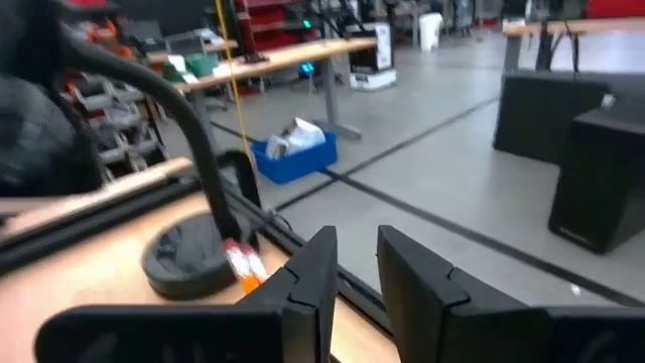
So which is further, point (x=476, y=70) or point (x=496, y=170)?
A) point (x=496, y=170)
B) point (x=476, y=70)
B
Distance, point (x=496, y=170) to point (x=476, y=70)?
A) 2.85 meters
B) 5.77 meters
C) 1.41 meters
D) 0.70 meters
A
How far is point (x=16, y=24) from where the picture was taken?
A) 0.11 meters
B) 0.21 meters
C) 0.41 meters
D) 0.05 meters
B
